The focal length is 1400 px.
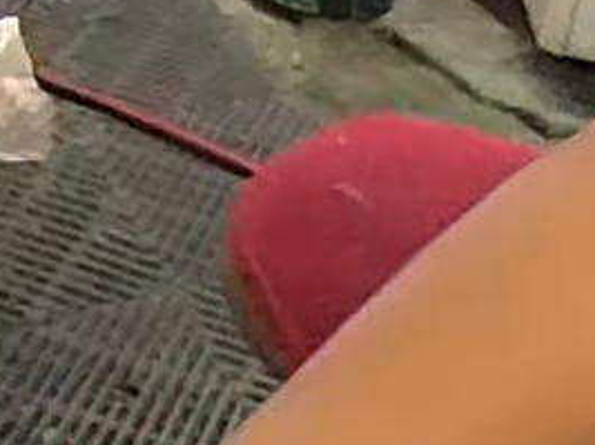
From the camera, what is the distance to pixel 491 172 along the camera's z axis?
1.765 feet

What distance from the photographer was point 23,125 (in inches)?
45.34

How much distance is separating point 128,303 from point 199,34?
14.77 inches

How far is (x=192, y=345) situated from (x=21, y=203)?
0.655 feet

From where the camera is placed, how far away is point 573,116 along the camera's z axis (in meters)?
1.305

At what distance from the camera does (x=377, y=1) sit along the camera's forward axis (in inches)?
55.24

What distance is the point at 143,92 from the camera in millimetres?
1224

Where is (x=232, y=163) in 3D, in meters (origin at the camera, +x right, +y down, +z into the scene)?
(-0.054, -0.049, 1.163)

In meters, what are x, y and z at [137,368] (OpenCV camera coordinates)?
(-0.112, 0.101, 0.971)

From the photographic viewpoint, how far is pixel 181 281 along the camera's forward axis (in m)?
1.045

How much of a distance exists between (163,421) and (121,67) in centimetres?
42.2

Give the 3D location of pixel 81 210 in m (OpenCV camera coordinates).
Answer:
(-0.170, -0.009, 1.092)

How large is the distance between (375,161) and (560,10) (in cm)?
71.9

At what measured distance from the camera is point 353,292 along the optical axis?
51.5 cm

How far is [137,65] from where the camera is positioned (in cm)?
125.6

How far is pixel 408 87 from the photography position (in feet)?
4.333
